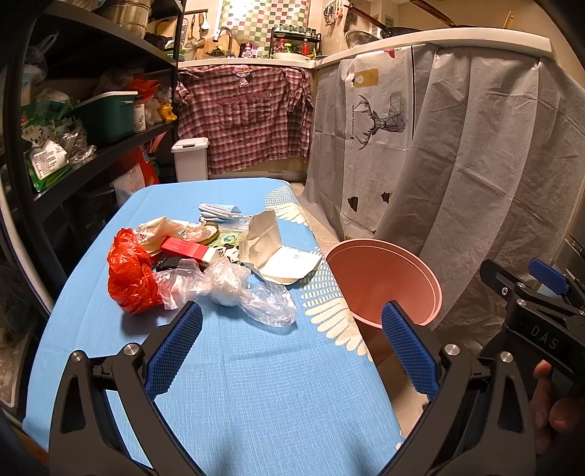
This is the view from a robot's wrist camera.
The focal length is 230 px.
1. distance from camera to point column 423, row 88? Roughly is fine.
The depth at point column 423, row 88 is 408 mm.
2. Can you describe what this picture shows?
Black robotic gripper arms reach over a table with a blue covering that holds plastic bags and assorted packages, with a round basin, shelves and hanging cloths around it.
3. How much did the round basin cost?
Can't tell from the photo.
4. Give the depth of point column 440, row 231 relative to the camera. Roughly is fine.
From the look of it, point column 440, row 231 is 447 mm from the camera.
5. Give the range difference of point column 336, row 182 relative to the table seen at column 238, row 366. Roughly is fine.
Relative to the table seen at column 238, row 366, point column 336, row 182 is further back by 758 mm.
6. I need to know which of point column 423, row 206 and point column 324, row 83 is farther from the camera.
Given point column 423, row 206 and point column 324, row 83, the farther one from the lens is point column 324, row 83.
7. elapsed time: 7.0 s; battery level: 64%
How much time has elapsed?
The elapsed time is 7.0 s.
